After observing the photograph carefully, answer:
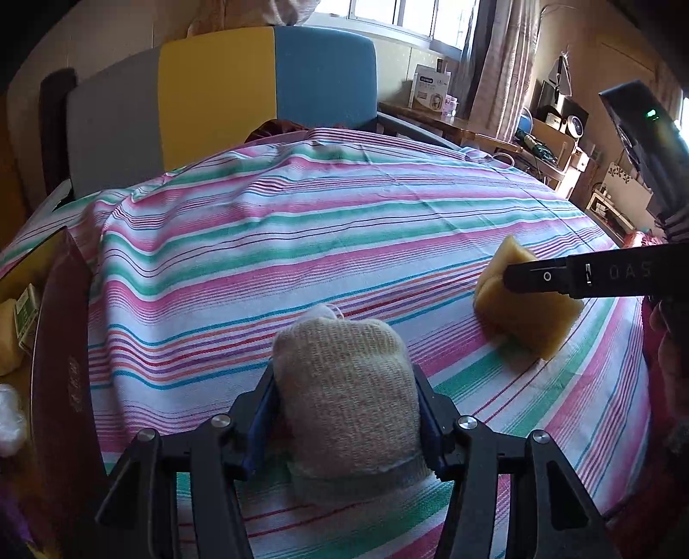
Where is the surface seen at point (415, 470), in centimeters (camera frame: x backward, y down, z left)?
(-7.7, 5.9, -2.6)

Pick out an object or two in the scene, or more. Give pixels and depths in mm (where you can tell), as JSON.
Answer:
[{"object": "striped cloth", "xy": [302, 224], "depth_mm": 219}, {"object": "wooden desk", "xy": [435, 121], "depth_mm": 767}, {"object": "sponge", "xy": [526, 310], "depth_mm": 142}, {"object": "dark red box", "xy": [60, 366]}, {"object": "beige knitted pouch", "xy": [349, 387], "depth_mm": 85}]

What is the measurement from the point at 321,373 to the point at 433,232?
20.0 centimetres

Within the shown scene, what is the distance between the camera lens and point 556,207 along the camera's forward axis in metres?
0.402

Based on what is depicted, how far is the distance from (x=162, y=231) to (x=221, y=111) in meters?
0.659

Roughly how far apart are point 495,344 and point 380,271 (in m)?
0.096

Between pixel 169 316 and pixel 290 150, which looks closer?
pixel 169 316

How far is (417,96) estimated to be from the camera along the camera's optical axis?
873mm

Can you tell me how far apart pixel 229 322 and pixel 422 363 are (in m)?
0.112

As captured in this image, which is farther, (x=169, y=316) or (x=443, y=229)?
(x=443, y=229)

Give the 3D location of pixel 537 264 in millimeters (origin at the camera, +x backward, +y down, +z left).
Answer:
(-124, -22, -115)

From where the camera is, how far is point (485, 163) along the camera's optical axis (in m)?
0.516

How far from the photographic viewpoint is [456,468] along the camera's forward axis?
0.059m

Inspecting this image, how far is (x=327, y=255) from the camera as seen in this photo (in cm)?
19.2

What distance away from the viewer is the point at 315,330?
9.6 centimetres

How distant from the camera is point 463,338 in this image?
154 mm

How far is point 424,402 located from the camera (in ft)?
0.289

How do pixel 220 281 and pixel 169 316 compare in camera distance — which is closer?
pixel 169 316
